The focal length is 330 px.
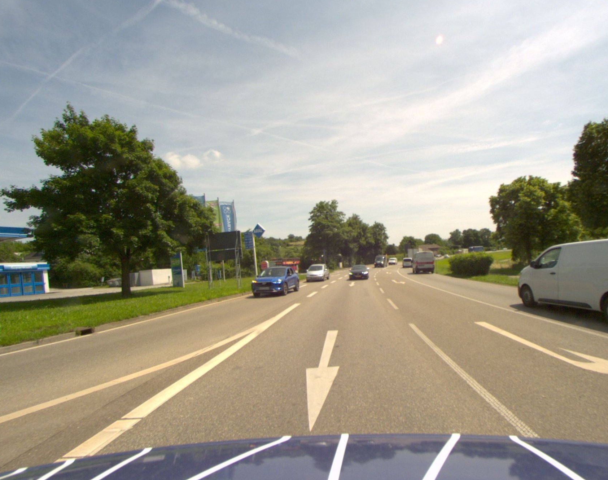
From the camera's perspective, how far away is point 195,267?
5867 centimetres

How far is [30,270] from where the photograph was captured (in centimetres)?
4438

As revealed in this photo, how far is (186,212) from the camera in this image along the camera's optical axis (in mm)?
24422

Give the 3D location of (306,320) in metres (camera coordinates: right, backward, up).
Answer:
(0.15, -10.34, -2.58)

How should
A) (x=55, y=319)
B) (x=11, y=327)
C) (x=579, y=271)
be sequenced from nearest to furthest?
(x=579, y=271) < (x=11, y=327) < (x=55, y=319)

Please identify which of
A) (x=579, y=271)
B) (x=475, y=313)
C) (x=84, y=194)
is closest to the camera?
(x=579, y=271)

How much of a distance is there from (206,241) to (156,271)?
3138 centimetres

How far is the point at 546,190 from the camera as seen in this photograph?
2695 centimetres

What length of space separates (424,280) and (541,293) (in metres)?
17.0

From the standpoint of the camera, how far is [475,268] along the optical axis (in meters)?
24.7

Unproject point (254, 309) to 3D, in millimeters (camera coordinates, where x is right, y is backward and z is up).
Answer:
(-1996, -14182, -2993)

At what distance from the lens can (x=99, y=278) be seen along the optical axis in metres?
63.8

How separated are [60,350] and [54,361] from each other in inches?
53.6

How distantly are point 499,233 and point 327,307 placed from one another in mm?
27687

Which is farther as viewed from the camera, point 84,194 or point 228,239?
point 228,239

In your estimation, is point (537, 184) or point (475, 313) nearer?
point (475, 313)

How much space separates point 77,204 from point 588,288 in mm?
26621

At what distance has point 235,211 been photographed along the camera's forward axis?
41478 mm

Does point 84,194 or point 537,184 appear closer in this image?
point 84,194

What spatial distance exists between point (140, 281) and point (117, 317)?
149 ft

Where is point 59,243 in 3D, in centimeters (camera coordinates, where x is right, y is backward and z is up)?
(-1330, -2024, -32)

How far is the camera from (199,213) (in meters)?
25.7

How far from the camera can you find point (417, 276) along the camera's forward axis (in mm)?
31066
